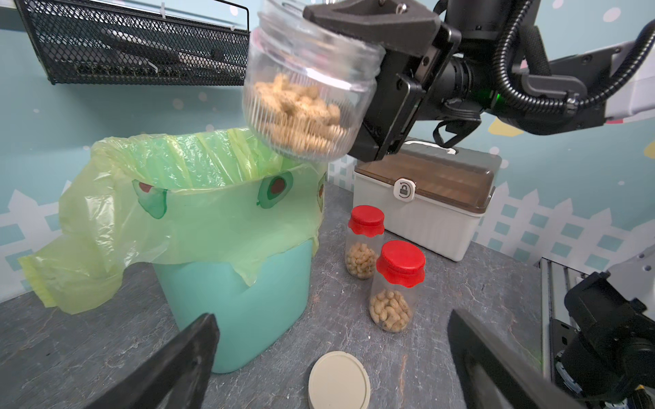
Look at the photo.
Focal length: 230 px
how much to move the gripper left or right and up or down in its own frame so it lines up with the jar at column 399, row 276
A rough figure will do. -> Right by 0.10m, down by 0.15m.
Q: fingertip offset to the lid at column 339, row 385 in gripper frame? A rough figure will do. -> Right by 0.01m, down by 0.24m, forward by 0.10m.
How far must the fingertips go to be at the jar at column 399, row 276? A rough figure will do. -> About 0.26m.
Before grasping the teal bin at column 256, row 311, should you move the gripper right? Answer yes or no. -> No.
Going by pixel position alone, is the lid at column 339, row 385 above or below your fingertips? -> Below.
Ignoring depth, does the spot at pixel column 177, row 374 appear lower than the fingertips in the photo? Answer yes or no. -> Yes.
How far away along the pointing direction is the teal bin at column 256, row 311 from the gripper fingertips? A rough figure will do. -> About 0.13m.
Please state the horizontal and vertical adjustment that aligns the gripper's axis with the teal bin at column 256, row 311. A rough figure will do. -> Left by 0.09m, down by 0.15m.
